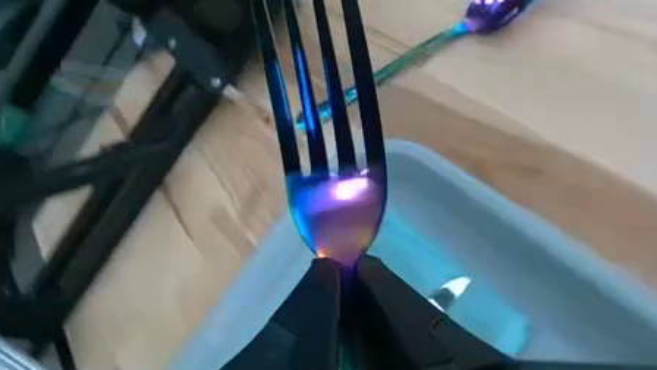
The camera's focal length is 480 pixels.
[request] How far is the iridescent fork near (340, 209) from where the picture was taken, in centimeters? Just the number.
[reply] 10.7
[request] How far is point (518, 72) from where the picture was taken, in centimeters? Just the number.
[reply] 29.2
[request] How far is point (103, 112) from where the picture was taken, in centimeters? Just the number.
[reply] 57.8
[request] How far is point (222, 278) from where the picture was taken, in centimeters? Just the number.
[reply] 37.3
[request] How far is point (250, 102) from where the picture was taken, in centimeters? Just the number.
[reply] 42.5
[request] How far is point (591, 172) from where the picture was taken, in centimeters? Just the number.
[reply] 25.1
